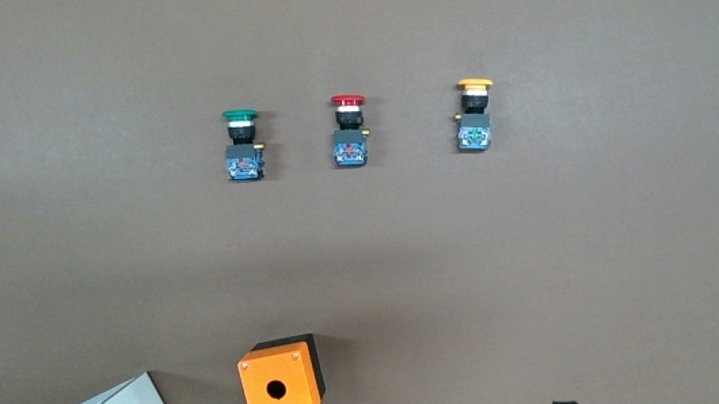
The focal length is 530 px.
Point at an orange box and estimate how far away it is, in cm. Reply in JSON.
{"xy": [280, 372], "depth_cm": 58.0}
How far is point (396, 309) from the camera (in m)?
0.63
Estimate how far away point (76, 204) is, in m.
0.62
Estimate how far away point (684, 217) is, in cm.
61.9
